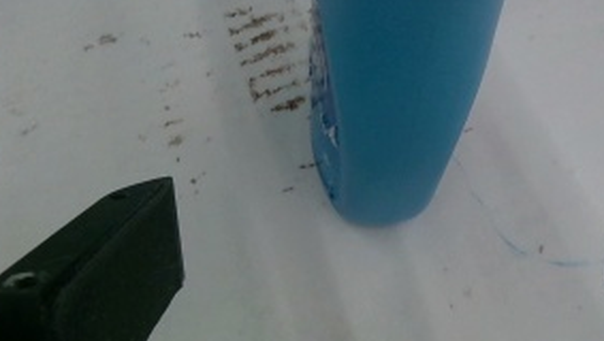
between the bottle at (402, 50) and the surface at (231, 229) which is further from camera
The surface at (231, 229).
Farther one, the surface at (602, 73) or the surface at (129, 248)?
The surface at (602, 73).
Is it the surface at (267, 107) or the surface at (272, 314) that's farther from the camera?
The surface at (267, 107).
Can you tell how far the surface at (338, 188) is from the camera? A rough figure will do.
17 cm.
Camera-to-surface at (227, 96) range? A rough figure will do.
23 cm.
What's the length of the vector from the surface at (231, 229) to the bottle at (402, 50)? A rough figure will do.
11 cm.
